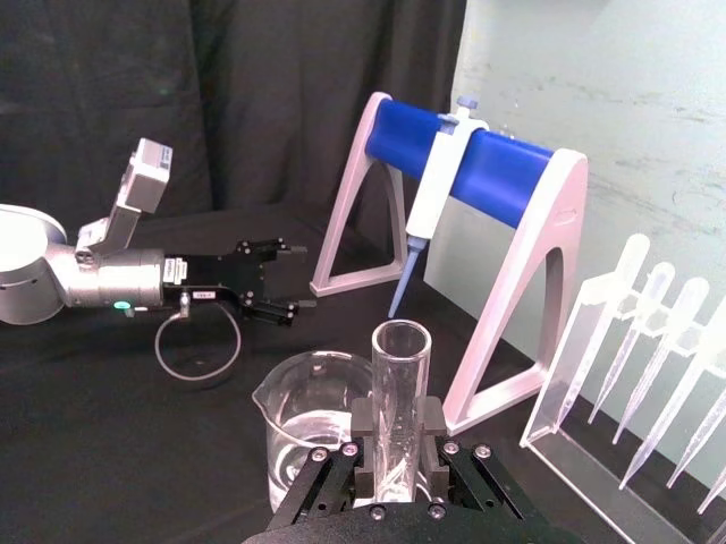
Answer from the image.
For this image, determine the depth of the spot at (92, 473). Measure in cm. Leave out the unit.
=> 37.1
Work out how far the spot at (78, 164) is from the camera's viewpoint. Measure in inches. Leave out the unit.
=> 27.8
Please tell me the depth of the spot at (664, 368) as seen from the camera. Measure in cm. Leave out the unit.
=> 70.3
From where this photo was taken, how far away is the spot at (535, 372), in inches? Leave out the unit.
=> 20.3
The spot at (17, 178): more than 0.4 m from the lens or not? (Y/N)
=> Y
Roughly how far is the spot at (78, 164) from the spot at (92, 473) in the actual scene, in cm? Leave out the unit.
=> 52.8
